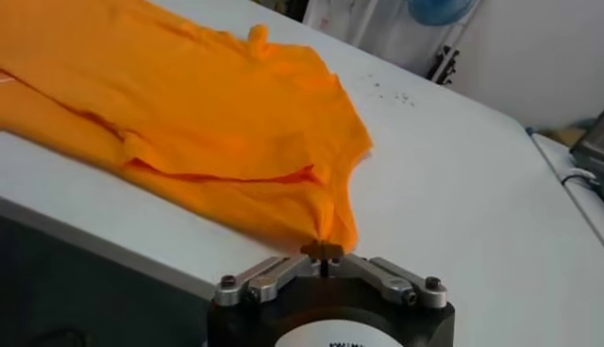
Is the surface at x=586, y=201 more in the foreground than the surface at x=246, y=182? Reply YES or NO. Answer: NO.
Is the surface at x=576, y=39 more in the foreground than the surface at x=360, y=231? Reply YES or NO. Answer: NO.
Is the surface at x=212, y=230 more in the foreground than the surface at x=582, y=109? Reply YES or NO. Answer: YES.
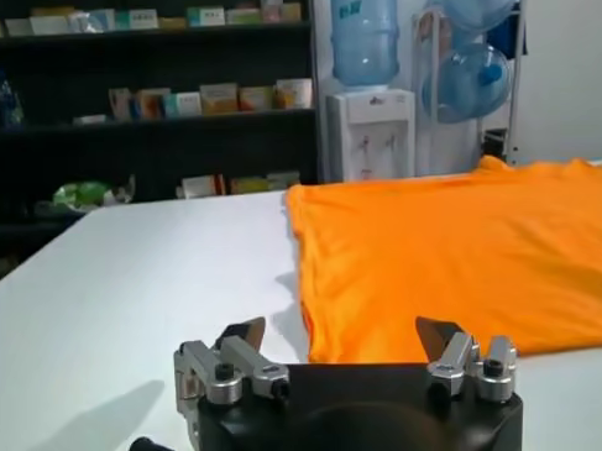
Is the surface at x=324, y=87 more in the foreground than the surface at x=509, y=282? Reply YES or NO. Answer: NO.
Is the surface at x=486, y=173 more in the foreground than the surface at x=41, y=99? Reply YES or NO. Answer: YES.
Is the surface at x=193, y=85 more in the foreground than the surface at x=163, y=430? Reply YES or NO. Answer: NO.
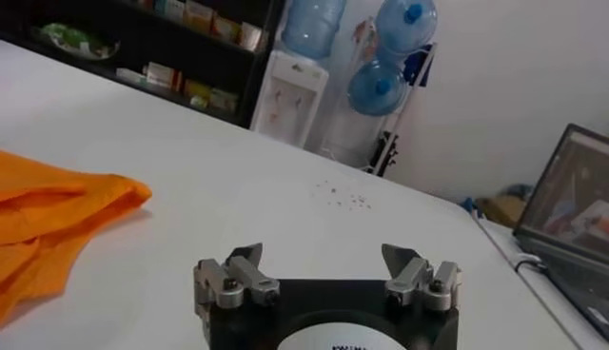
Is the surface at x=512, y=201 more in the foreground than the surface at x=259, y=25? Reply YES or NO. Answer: NO.
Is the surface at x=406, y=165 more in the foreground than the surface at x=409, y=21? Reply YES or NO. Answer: NO.
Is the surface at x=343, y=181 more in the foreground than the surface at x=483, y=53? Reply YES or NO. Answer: YES.
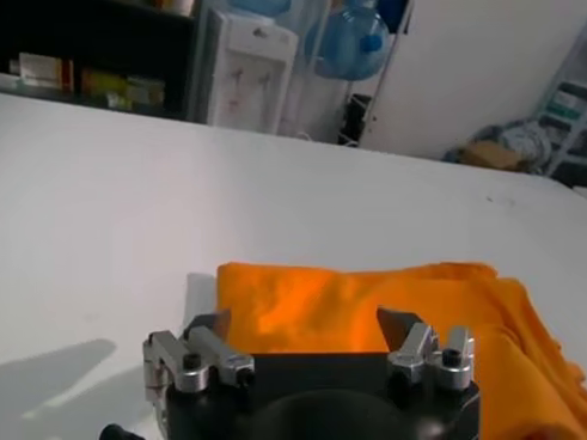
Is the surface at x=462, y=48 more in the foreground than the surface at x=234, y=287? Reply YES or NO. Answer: NO.
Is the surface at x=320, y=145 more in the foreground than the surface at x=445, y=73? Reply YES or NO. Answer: YES.
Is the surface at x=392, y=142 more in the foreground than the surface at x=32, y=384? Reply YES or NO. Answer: NO.
